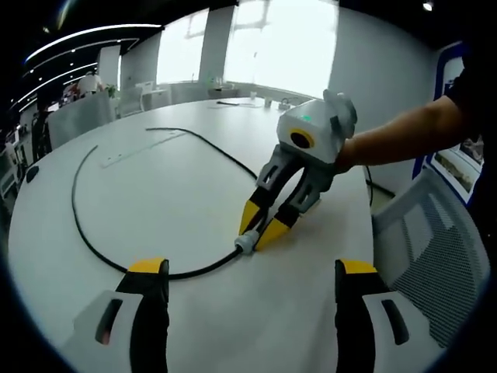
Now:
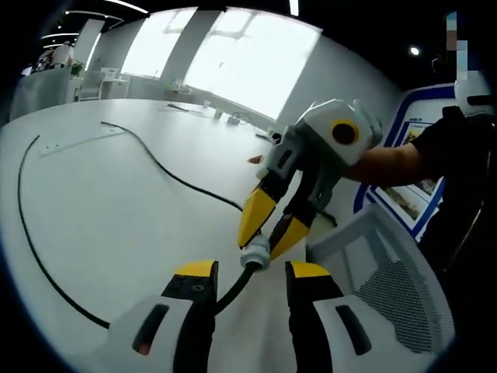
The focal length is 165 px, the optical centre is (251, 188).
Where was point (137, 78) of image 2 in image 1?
[176, 85]
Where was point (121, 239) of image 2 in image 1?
[202, 222]
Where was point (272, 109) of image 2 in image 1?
[317, 88]
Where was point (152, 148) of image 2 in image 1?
[215, 143]
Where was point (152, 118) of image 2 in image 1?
[205, 117]
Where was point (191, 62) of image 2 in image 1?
[225, 59]
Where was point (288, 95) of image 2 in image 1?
[329, 72]
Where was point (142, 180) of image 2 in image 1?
[213, 171]
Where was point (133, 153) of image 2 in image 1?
[197, 150]
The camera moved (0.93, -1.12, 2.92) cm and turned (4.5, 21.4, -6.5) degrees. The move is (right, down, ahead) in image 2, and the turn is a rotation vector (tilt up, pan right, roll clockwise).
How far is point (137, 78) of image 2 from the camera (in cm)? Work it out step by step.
In image 1: (176, 85)
Lens distortion: too large to triangulate
Depth ≈ 128.8 cm
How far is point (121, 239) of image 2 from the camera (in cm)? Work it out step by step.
In image 1: (202, 222)
Lens distortion: too large to triangulate
Depth ≈ 15.0 cm
